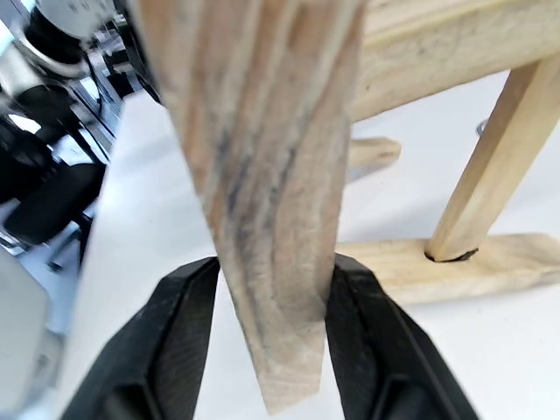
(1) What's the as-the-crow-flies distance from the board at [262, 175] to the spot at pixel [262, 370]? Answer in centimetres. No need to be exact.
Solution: approx 8 centimetres
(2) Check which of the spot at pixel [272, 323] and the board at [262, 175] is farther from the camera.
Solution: The spot at pixel [272, 323], I'd say.
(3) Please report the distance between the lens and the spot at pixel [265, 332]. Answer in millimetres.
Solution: Maybe 90 millimetres.
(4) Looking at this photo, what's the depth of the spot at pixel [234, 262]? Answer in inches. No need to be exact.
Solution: 3 inches or so.
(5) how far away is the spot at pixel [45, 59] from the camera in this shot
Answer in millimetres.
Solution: 279 millimetres.
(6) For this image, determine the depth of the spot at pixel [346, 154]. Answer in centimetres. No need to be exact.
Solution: The depth is 6 centimetres.
